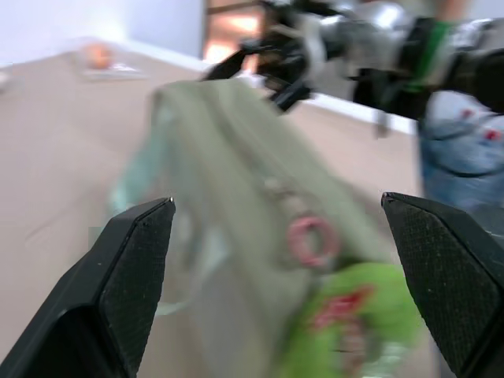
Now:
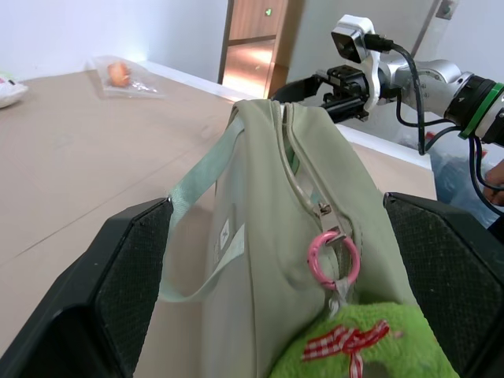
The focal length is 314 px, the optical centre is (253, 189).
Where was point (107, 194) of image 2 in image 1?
[98, 177]
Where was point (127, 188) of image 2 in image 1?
[116, 171]
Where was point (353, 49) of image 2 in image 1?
moved
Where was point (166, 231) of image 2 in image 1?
on the gripper
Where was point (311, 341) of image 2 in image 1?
moved
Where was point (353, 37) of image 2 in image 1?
moved
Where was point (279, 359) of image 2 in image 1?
moved
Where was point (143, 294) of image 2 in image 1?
on the gripper
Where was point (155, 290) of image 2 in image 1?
on the gripper
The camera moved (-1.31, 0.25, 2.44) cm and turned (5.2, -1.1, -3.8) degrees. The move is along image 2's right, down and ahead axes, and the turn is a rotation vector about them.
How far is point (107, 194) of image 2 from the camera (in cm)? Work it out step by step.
In image 1: (98, 177)
Lens distortion: small
With the camera's turn undone = (98, 177) rotated by (-5.2, 1.1, 3.8) degrees = (106, 196)
Disparity in y = 196 - 194 = 2 px, too small to triangulate
Estimated depth ~ 36.0 cm
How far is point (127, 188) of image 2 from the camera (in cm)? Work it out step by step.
In image 1: (116, 171)
Lens distortion: small
With the camera's turn undone = (116, 171) rotated by (-5.2, 1.1, 3.8) degrees = (124, 191)
Disparity in x = 124 - 127 = -3 px, too small to triangulate
Estimated depth ~ 37.5 cm
